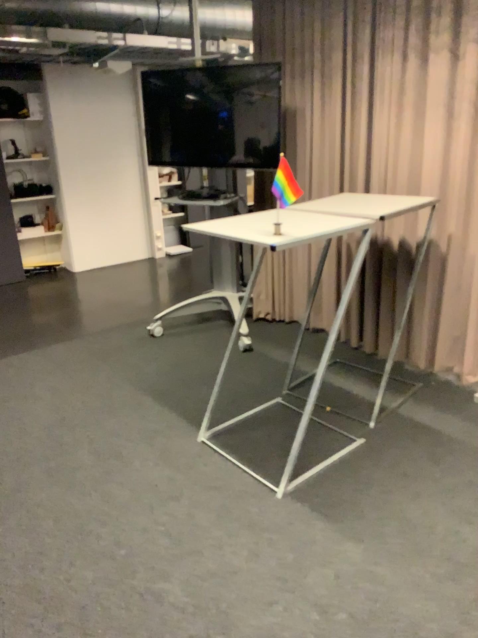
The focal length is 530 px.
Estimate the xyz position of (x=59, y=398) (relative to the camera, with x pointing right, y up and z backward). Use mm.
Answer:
(-1062, -516, -3139)

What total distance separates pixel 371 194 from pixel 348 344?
3.38ft

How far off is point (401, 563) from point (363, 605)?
9.3 inches

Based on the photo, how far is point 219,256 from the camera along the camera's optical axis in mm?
4180

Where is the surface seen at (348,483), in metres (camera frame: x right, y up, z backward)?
(0.48, -0.75, -2.29)

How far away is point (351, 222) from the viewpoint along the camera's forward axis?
2.25 meters

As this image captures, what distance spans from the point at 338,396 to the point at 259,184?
1791 millimetres

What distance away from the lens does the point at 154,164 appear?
3.82 metres

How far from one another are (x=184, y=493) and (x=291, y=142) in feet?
8.22

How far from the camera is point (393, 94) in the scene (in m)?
2.99

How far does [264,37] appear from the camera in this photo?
3670 mm

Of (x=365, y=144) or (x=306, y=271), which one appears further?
(x=306, y=271)

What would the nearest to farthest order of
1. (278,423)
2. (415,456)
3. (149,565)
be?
(149,565), (415,456), (278,423)

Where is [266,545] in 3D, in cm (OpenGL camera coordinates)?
(11, -88, -198)

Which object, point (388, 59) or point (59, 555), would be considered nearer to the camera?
point (59, 555)

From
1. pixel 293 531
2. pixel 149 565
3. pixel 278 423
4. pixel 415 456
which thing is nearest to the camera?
pixel 149 565

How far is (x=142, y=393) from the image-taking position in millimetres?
3174

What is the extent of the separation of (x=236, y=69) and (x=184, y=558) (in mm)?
2940

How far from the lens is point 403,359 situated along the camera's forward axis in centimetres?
327

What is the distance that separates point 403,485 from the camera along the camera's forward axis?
89.1 inches

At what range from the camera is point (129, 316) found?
4.44 meters

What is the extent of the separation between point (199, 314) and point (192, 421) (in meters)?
1.61
